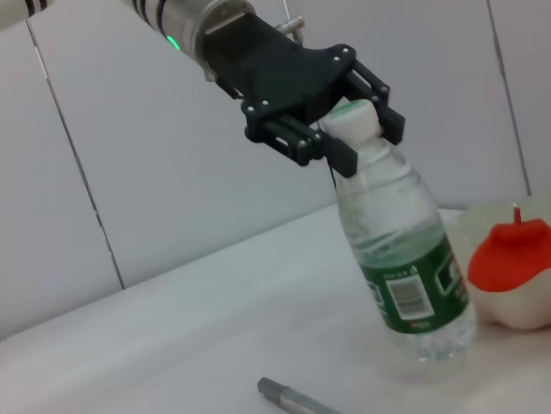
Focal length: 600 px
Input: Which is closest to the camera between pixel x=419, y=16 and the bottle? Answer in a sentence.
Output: The bottle is the nearer one.
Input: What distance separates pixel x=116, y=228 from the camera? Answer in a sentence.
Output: I'd say 91.5cm.
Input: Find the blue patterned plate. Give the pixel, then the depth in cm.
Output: This photo doesn't show any blue patterned plate.
